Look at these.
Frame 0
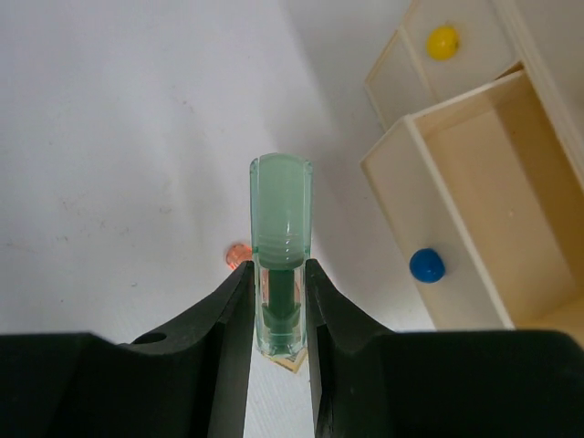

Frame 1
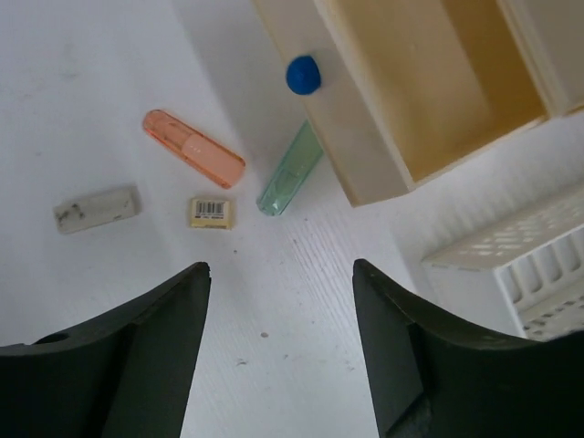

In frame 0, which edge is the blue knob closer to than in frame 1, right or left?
right
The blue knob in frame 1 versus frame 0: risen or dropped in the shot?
risen
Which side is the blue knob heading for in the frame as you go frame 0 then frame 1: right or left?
left
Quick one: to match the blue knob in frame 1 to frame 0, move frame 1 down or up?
down
